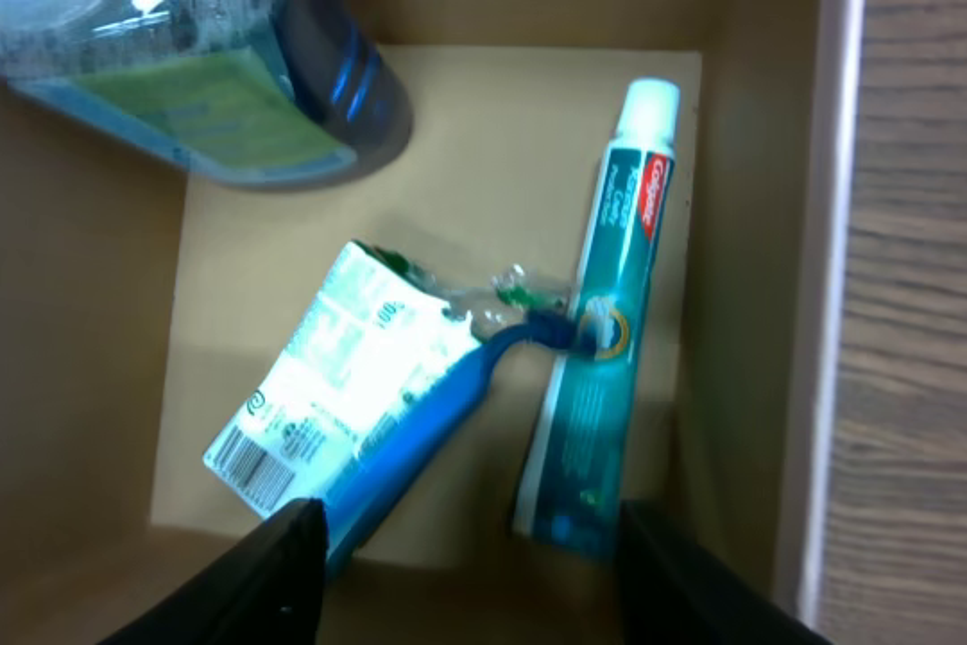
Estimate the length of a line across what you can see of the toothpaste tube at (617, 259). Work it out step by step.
Actual size ≈ 14.2 cm
Endpoints: (560, 546), (653, 79)
Size in the image = sqrt((653 - 560)^2 + (546 - 79)^2) = 476 px
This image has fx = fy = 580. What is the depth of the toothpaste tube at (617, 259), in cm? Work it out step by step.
Distance from the camera = focal length * actual size / size in the image = 580 * 14.2 / 476 = 17.3 cm
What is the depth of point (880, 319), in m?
0.18
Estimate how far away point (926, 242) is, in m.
0.18
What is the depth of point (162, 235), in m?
0.20
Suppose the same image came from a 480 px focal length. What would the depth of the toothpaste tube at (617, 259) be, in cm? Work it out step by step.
Distance from the camera = focal length * actual size / size in the image = 480 * 14.2 / 476 = 14.3 cm
